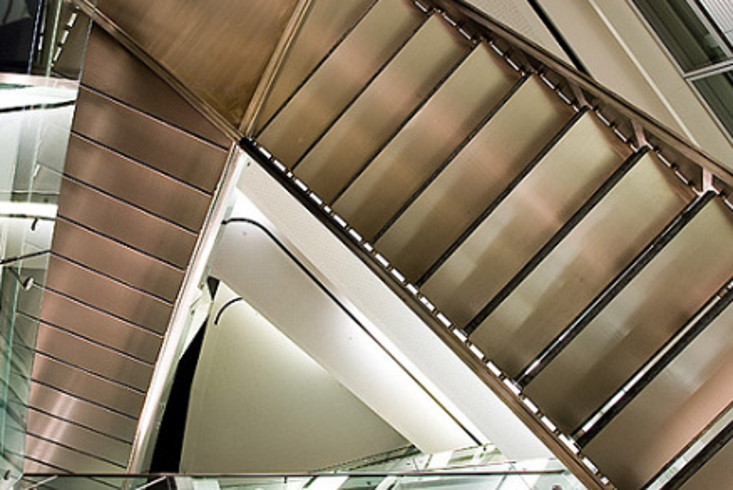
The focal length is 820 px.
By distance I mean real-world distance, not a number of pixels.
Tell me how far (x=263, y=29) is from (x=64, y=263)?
7.32 feet

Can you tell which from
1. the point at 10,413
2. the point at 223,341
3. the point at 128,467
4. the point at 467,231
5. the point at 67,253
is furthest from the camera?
the point at 223,341

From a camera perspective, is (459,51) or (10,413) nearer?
(10,413)

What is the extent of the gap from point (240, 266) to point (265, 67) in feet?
14.3

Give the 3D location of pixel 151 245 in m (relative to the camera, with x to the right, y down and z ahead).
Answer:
(-1.45, 0.00, 5.42)

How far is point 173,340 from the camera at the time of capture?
6.17 m

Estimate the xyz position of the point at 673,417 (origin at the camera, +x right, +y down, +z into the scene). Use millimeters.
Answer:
(1280, 717, 3687)

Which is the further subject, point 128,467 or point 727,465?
point 128,467

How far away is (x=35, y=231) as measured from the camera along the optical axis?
2.95 m

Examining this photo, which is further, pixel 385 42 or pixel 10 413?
pixel 385 42

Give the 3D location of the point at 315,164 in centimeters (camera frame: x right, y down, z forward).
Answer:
(-29, -46, 461)

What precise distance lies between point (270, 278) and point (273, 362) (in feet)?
13.0

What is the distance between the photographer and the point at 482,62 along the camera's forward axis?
4.34m

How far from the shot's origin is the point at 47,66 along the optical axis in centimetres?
240

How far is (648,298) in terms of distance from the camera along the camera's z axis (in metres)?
3.87

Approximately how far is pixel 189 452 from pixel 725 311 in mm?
10034

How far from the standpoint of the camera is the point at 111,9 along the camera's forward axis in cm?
464

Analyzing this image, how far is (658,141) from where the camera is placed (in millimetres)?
3799

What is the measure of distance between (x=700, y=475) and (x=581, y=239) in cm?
111

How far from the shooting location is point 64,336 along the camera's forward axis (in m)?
5.94

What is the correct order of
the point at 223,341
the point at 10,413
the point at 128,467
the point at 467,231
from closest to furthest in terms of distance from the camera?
the point at 10,413
the point at 467,231
the point at 128,467
the point at 223,341

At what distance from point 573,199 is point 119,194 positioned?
2.82m

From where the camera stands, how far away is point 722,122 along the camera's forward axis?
18.5ft
